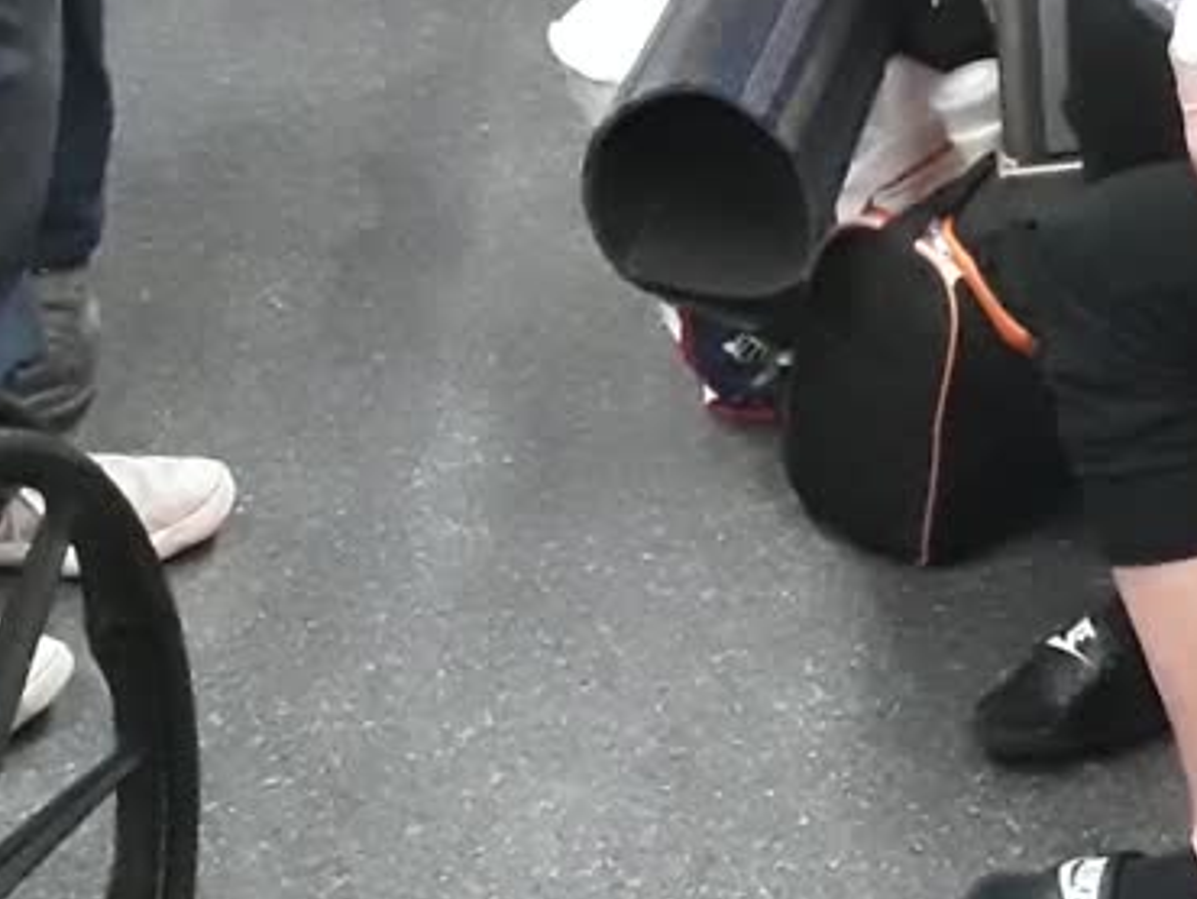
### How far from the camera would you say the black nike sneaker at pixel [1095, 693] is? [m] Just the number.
3.02

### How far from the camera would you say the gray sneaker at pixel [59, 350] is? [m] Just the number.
3.50

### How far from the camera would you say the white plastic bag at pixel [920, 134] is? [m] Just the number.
3.27

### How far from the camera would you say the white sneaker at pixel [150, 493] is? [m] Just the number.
3.31

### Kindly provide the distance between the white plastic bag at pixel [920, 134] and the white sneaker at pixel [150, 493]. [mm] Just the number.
743

